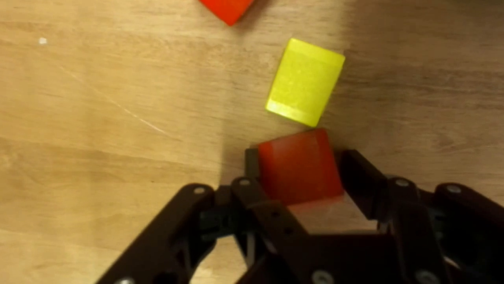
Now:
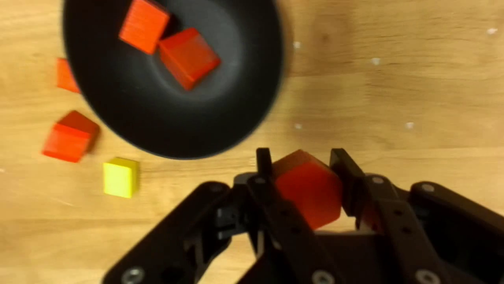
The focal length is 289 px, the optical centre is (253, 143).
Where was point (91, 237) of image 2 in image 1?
hidden
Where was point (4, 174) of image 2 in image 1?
[46, 49]
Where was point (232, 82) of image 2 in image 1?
out of view
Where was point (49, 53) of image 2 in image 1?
out of view
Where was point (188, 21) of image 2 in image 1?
out of view
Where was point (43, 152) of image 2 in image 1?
out of view
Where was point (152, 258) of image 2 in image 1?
on the gripper
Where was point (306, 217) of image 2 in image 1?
on the gripper
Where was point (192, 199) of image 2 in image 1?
on the gripper
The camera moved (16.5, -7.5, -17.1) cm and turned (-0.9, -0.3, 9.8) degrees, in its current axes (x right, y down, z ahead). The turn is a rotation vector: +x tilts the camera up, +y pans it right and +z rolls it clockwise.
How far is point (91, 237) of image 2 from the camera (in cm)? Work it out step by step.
Same point in image 1: hidden, so can't triangulate
Depth by eye ≈ 36.3 cm
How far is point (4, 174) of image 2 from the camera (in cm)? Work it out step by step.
Same point in image 1: (46, 49)
Lens distortion: small
Without the rotation = (46, 49) rotated by (0.9, 0.3, -9.8) degrees = (34, 81)
Shift in y = 81 − 174 = -93 px
Pixels from centre = 81 − 143 = -62 px
Depth = (focal length × move down − pixels from centre × move ahead) ÷ shift = (289 × (-7.5) − (-62) × (-17.1)) ÷ (-93) = (-2167.5 − 1060.2) ÷ (-93) = -3227.7 ÷ (-93) = 34.7 cm
